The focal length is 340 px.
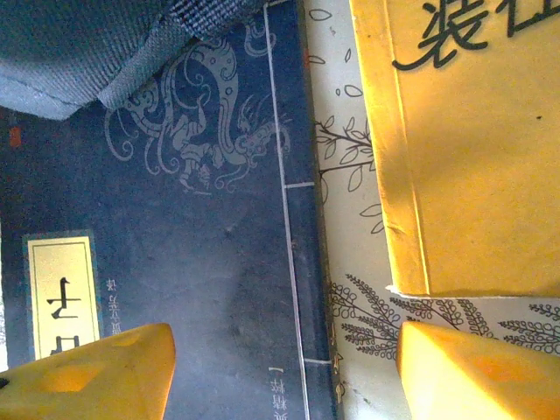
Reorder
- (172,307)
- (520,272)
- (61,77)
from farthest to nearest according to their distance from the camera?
1. (172,307)
2. (61,77)
3. (520,272)

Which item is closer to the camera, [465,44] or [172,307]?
[465,44]

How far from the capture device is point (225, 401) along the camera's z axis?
0.109 meters

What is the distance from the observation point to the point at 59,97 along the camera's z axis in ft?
0.329

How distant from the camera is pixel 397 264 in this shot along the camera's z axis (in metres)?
0.079

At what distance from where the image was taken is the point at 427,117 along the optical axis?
0.240 feet

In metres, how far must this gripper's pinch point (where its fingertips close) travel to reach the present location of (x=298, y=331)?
0.006

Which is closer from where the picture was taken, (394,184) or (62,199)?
(394,184)

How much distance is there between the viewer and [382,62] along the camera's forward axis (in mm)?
76

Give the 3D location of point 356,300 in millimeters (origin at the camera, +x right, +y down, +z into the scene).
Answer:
(21, 26, 97)

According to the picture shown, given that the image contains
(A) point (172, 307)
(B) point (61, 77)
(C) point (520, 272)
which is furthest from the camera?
(A) point (172, 307)

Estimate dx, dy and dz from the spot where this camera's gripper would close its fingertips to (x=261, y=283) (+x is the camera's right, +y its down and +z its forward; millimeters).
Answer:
(-7, -14, 8)

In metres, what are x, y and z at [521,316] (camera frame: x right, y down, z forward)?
(0.057, 0.025, 0.080)

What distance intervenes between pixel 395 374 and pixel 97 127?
0.407ft

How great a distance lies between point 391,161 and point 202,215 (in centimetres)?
5.8

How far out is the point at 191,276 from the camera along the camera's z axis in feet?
0.358

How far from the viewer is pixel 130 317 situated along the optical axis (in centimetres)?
11.9

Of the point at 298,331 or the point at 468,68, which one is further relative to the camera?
the point at 298,331

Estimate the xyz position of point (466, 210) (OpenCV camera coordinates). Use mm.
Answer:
(39, 0, 71)

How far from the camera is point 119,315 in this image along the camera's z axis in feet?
0.394

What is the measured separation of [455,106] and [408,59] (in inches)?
0.57

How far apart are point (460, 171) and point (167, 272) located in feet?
0.297

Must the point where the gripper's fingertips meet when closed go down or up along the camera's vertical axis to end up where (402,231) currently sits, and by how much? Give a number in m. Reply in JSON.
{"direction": "up", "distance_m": 0.031}

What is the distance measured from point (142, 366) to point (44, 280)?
8.3 cm

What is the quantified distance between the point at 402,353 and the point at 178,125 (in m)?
0.093

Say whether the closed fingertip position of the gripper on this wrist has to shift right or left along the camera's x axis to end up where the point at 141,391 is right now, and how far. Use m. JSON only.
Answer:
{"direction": "left", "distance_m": 0.032}

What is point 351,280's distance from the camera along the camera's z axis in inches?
3.82
